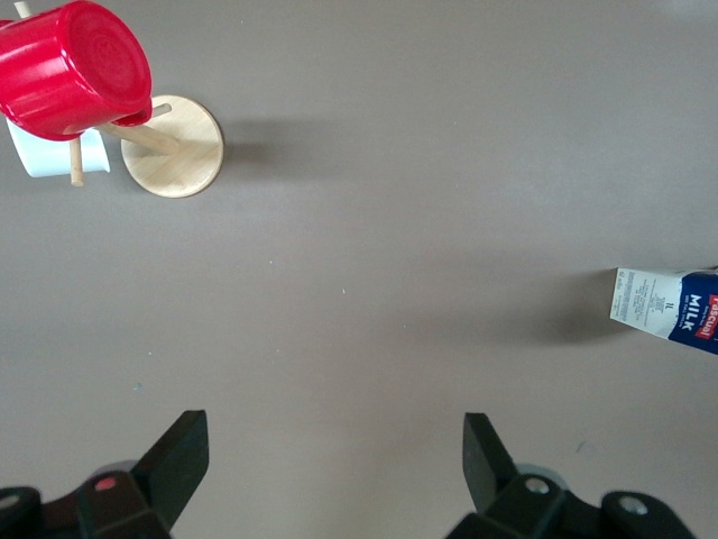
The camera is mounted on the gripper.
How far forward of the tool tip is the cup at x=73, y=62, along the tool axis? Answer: around 10.2 cm
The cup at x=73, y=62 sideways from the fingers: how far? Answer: 15.8 cm left
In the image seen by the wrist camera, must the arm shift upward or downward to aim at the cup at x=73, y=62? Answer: up
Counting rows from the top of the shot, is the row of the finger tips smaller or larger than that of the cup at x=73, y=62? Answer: larger
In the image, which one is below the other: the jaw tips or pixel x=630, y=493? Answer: pixel x=630, y=493
